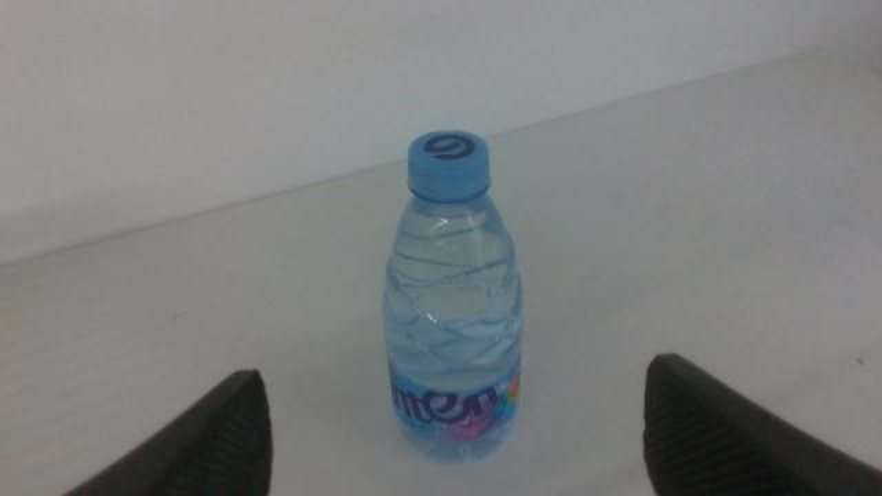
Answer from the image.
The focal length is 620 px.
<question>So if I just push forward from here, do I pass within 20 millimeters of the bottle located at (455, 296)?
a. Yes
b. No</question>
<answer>b</answer>
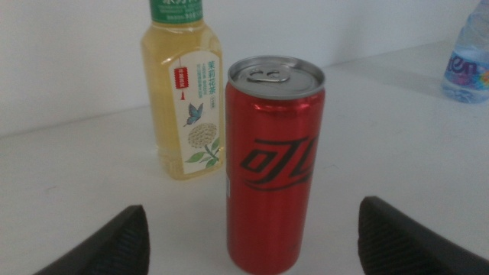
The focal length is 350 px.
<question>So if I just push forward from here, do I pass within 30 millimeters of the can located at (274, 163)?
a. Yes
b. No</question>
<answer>a</answer>
